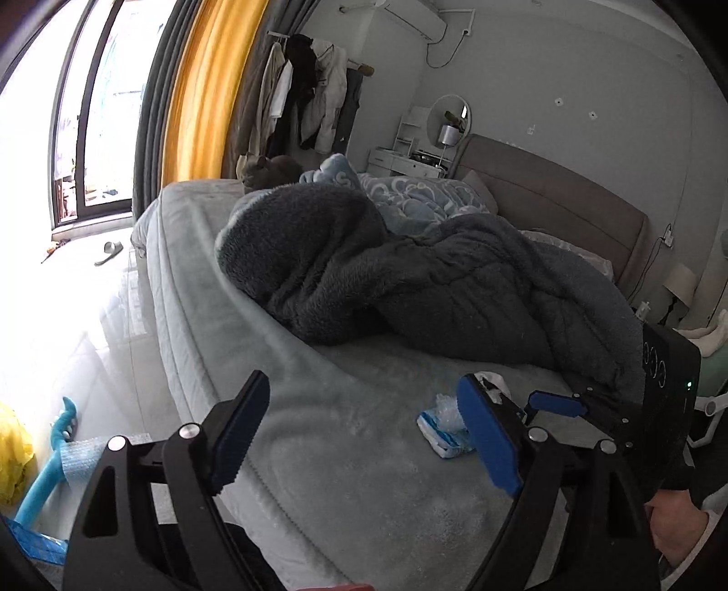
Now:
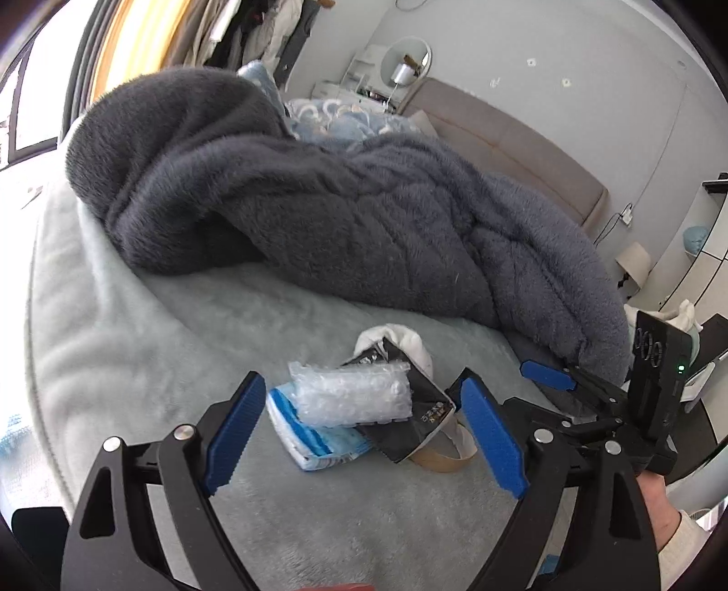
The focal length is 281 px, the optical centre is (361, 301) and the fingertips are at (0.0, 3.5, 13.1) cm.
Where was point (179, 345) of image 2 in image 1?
[358, 391]
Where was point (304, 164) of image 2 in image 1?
[419, 266]
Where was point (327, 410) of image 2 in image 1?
[460, 418]
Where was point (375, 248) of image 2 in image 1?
[468, 320]
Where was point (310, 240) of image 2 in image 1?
[430, 320]
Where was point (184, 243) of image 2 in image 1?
[346, 323]
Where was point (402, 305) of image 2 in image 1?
[488, 359]
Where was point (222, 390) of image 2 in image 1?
[390, 415]
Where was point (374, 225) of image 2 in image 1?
[465, 303]
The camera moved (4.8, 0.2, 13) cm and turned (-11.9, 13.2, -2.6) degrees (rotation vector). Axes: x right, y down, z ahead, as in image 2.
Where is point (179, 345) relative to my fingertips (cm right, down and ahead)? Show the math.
Match in image 1: (358, 391)
Lens distortion: too large to triangulate
Depth by eye: about 15.7 cm
Right of the camera: about -12.1 cm
Down from the camera: about 3.0 cm
Offset = (right, down, depth) - fingertips = (-12.1, 3.0, 15.7) - (0.0, 3.5, 13.1) = (-12.1, -0.5, 2.6) cm
Between the fingers? no
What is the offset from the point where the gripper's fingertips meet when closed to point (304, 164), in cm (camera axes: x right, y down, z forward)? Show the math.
Match in image 1: (419, 266)
Lens distortion: too large to triangulate
Depth by eye: about 22.8 cm
Right of the camera: about -5.2 cm
Down from the camera: about -12.4 cm
Offset = (right, down, depth) - fingertips = (-5.2, -12.4, 22.8) - (0.0, 3.5, 13.1) = (-5.2, -15.9, 9.7) cm
Between the fingers? no
